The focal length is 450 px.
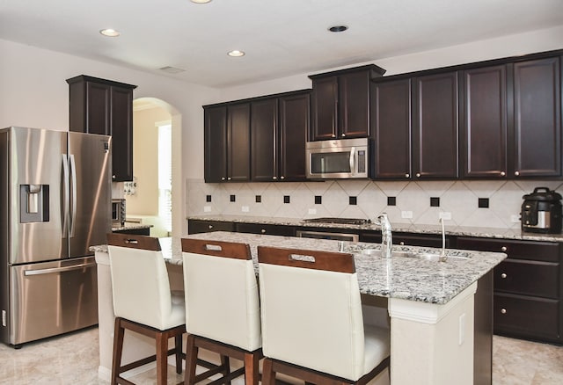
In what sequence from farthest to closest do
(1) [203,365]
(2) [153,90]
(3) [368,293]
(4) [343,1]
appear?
(2) [153,90] → (4) [343,1] → (1) [203,365] → (3) [368,293]

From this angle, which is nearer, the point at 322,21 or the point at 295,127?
the point at 322,21

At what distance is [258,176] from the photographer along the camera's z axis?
5578mm

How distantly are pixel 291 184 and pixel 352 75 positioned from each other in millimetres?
1618

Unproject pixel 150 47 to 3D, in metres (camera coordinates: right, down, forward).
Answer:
(-1.29, -1.43, 4.42)

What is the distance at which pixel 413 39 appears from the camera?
423cm

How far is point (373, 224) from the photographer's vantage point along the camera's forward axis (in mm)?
4562

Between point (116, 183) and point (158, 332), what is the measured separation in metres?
3.16

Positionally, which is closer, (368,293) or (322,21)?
(368,293)

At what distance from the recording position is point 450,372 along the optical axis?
1781mm

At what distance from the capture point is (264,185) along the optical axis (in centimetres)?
593

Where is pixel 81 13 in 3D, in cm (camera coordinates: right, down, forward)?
(-158, -141, 353)

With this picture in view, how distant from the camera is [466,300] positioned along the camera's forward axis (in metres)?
1.93

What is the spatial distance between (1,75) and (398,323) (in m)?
4.19

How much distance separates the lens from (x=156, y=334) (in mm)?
2326

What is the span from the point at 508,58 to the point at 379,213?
196 cm

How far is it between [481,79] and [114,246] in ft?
11.0

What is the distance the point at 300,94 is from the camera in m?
5.13

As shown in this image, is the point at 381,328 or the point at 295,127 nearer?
the point at 381,328

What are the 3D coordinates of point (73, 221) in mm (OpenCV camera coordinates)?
(-1811, 257, 3893)

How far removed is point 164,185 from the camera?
25.6 ft

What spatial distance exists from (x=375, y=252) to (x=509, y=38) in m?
2.74

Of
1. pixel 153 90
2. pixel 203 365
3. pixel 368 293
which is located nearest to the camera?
pixel 368 293
